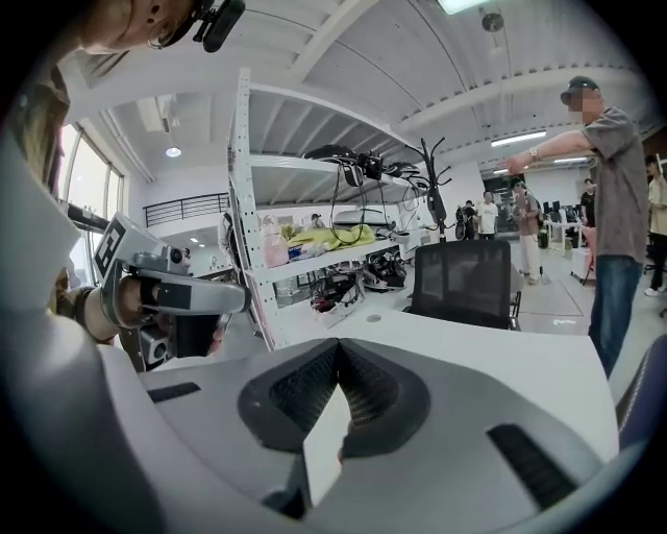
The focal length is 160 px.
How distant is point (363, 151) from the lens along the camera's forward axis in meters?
1.285

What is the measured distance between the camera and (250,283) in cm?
95.8

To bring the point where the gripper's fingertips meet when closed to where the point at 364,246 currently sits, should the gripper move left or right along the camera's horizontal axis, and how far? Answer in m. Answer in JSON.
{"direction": "right", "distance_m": 0.141}

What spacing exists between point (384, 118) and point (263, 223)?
2.568 meters

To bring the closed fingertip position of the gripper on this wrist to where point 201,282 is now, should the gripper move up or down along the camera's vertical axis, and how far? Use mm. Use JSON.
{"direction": "up", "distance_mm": 37}

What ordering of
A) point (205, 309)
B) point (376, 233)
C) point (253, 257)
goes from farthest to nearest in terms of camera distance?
point (376, 233), point (253, 257), point (205, 309)

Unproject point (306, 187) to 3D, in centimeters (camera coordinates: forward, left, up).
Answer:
(87.6, 18.5, 44.7)

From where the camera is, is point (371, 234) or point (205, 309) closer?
point (205, 309)

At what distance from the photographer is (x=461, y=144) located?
8.333 ft

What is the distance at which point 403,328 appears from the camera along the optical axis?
0.489 metres

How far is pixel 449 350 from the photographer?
33.2 centimetres

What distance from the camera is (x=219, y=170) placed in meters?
4.714

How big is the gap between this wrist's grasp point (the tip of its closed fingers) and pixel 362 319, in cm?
53.8

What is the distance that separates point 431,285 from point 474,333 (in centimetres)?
41.1

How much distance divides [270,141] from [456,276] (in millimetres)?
1416

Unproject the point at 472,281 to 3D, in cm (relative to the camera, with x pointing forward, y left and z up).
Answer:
(59.6, -62.3, -8.8)

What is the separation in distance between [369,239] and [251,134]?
3.263 ft

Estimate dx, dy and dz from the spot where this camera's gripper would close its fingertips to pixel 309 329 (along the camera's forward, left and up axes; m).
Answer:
(0.661, 0.143, -0.292)

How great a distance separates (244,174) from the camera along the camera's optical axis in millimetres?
456

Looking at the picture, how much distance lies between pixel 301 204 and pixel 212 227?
18.889ft

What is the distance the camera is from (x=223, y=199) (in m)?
5.011

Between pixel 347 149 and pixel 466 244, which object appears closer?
pixel 466 244

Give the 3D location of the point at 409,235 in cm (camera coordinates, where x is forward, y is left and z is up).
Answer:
(91.8, -43.9, 16.7)

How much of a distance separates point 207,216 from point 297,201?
5848 millimetres

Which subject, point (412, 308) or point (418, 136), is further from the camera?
point (418, 136)

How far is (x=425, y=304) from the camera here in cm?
74.9

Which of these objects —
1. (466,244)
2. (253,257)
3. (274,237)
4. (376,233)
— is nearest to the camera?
(253,257)
